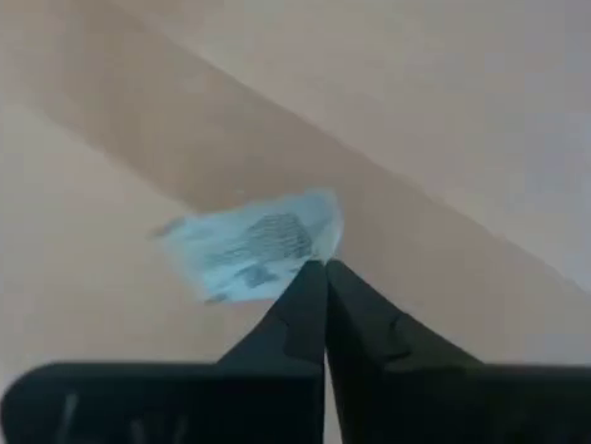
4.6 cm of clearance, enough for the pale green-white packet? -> yes
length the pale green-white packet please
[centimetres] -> 5.5
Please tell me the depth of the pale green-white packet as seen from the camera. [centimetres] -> 13.3
